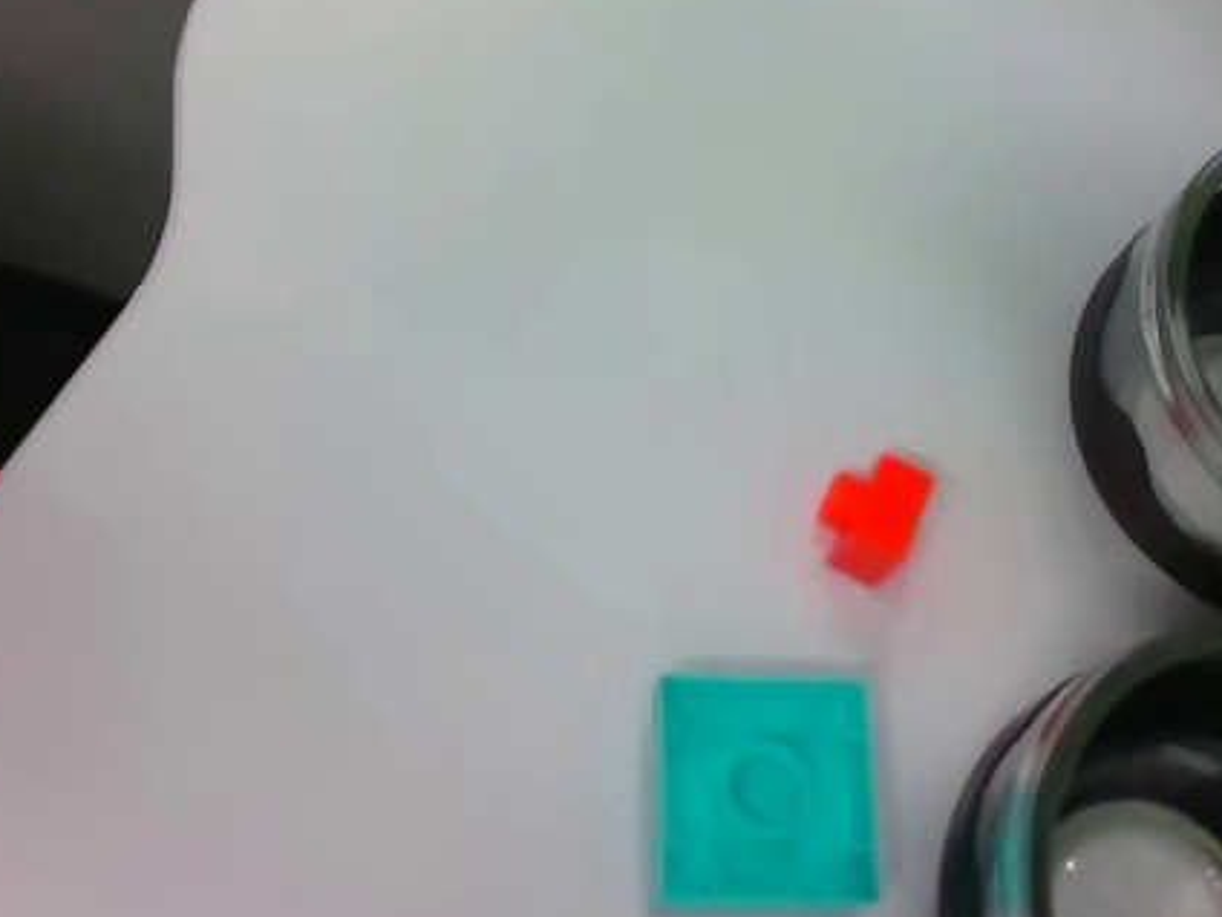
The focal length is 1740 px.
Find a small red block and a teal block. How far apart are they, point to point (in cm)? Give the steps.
Small red block: pixel (874, 514), depth: about 27.3 cm
Teal block: pixel (768, 791), depth: about 25.8 cm
Offset in the image plane: about 4.2 cm
Depth offset = 27.3 - 25.8 = 1.5 cm
Total distance = sqrt(offset in the image plane^2 + depth offset^2) = sqrt(4.2^2 + 1.5^2) = 4.5 cm
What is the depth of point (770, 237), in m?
0.31
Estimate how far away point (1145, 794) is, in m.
0.27
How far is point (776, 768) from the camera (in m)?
0.26
